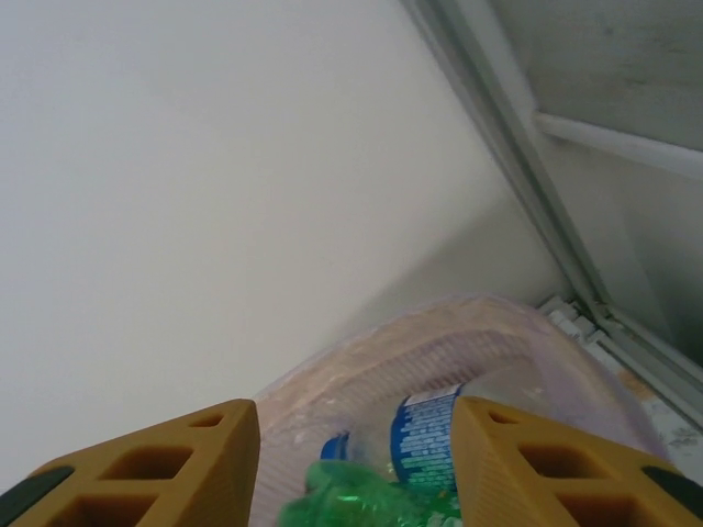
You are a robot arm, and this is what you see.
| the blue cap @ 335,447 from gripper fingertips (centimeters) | 19.4 |
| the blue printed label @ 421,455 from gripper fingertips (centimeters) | 14.0 |
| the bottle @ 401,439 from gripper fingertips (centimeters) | 14.6 |
